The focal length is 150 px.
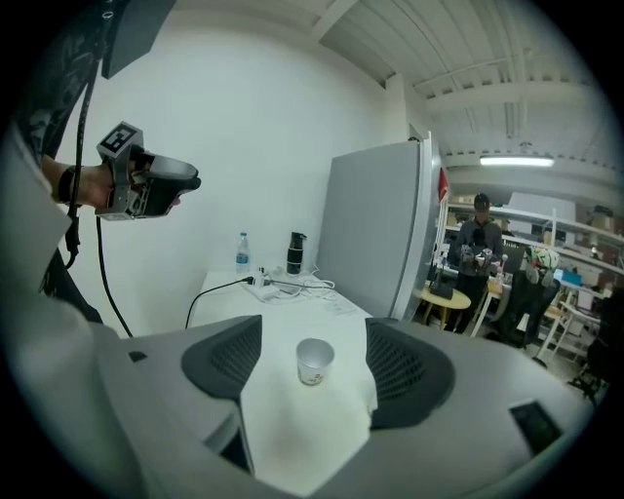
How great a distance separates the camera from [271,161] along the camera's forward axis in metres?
0.763

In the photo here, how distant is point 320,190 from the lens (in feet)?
3.098

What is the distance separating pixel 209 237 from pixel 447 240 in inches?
137.85

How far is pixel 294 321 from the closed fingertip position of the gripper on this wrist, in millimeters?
408

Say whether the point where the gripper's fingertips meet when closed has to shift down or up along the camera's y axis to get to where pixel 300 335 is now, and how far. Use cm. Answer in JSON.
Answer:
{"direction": "down", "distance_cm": 20.9}

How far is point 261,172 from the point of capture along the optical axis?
2.472 ft

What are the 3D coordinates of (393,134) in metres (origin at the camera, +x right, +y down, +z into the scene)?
(0.771, -1.058, 1.091)

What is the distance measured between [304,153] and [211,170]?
56.0 centimetres

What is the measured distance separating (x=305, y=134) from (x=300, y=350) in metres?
1.095

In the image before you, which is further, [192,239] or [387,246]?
[192,239]

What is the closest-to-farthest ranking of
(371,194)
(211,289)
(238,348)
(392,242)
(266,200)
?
(238,348)
(211,289)
(392,242)
(371,194)
(266,200)

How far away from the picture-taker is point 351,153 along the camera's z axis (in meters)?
0.708

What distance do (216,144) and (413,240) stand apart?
1.032 meters

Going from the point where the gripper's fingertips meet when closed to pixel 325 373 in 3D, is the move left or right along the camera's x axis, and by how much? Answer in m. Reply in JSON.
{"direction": "right", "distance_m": 0.032}

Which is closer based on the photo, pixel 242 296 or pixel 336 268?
pixel 242 296

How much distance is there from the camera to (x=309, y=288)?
698mm

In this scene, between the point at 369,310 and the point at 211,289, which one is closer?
the point at 211,289

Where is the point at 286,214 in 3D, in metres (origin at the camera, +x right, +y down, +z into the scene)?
(-0.155, -0.191, 0.867)

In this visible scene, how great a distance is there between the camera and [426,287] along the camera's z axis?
1.041 m

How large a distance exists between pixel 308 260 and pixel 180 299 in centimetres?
82.8

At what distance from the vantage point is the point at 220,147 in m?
0.621

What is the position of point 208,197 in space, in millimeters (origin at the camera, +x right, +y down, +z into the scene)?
(-534, -254, 648)

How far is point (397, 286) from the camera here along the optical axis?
54.3 centimetres

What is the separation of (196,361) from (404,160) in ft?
2.473

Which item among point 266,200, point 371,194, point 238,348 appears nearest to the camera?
point 238,348

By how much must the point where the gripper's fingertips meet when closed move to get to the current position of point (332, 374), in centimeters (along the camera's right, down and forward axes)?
(5.5, 23.8, 16.4)

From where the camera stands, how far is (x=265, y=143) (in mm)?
726
